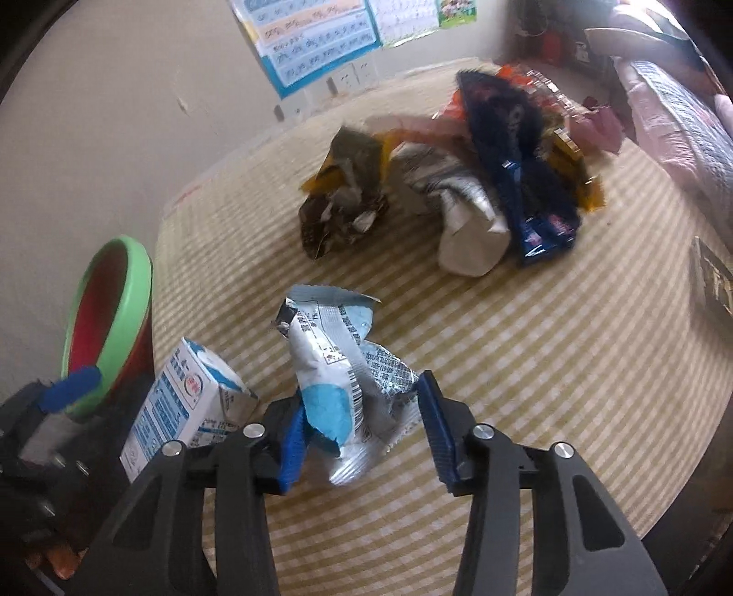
Camera distance of the mat @ x=549, y=366 in meters?
around 0.121 m
Who's farther from the camera here, the spot at pixel x=343, y=233 or the spot at pixel x=373, y=472?
the spot at pixel x=343, y=233
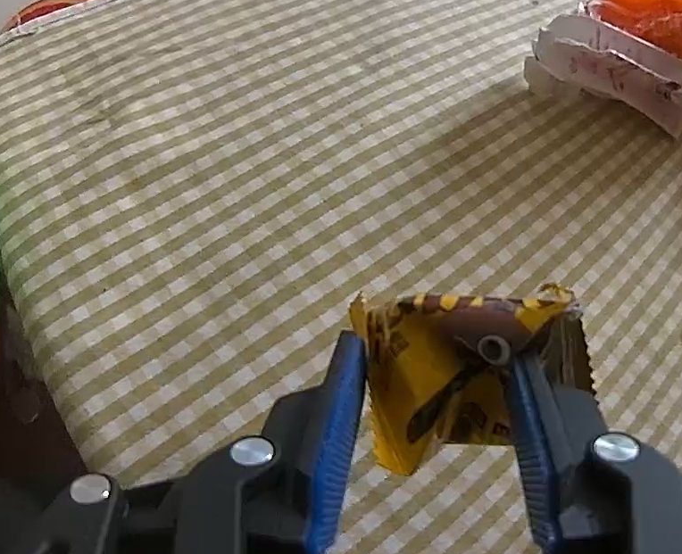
Camera distance of the spot at pixel x=125, y=103 in meters?
around 0.215 m
Who's farther from the camera here, the wrapper @ x=440, y=390 or the table @ x=225, y=147?
the table
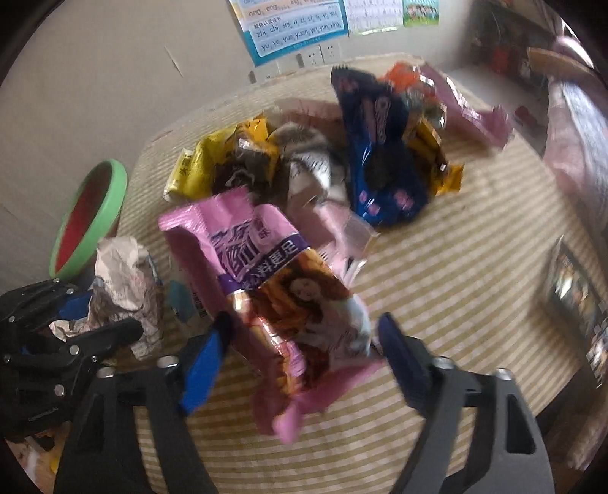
Camera distance of the pink snack bag @ x=274, y=289 in meters?
around 0.093 m
Who's farther from the camera here, the spot at pixel x=419, y=103 or the spot at pixel x=463, y=146?
the spot at pixel x=463, y=146
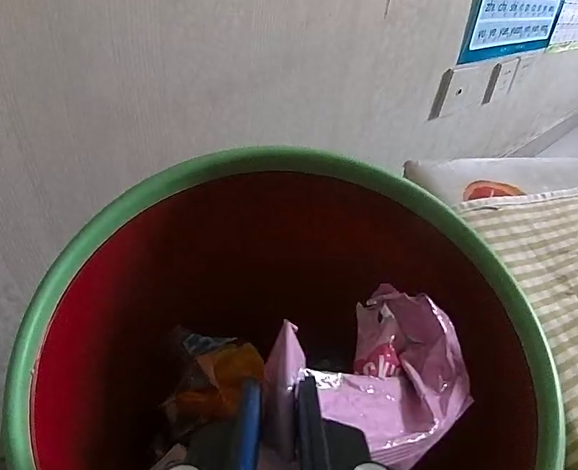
Camera distance of the red bin @ x=114, y=331 in meters?
around 0.231 m
Who's farther from the camera here, the spot at pixel x=518, y=336 or the pink wrapper @ x=403, y=389?
the spot at pixel x=518, y=336
